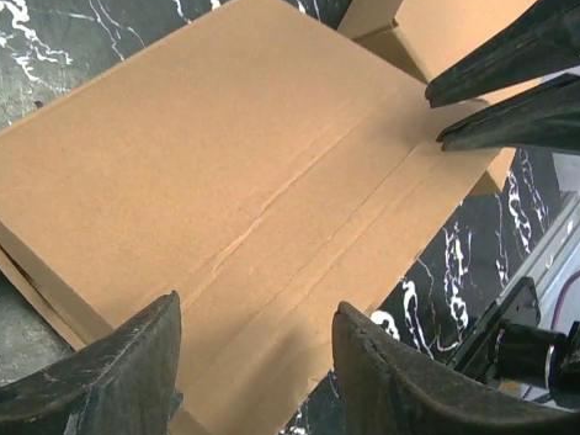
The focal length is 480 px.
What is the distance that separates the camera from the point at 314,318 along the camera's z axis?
0.165 m

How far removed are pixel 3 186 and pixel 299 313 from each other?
0.121 meters

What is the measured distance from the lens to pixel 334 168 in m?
0.206

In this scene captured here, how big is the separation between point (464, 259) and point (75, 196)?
0.414m

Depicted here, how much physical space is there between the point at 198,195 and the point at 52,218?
0.179 ft

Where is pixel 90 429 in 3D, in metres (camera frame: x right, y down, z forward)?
(-0.030, 0.032, 0.069)

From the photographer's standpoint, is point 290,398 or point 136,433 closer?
point 136,433

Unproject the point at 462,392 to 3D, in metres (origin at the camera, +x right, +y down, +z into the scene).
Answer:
(0.028, 0.028, 0.078)

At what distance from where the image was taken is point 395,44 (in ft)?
1.062

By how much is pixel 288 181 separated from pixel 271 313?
5.9 centimetres

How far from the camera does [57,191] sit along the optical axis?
179mm

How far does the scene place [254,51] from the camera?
24.4cm

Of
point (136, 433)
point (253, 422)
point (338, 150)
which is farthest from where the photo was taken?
point (338, 150)

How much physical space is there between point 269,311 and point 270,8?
0.179 meters

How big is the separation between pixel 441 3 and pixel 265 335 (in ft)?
0.944

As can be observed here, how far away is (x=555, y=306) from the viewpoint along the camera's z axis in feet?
1.979

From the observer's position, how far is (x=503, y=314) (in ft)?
1.791

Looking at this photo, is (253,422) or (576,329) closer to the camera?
(253,422)

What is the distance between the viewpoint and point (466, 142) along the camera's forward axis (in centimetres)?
20.5

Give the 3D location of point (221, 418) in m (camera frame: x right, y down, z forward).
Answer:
(-0.021, 0.061, 0.141)

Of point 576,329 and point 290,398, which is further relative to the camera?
point 576,329

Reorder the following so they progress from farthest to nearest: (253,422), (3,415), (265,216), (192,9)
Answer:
(192,9) > (265,216) > (253,422) > (3,415)

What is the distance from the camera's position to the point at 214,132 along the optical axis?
0.208m
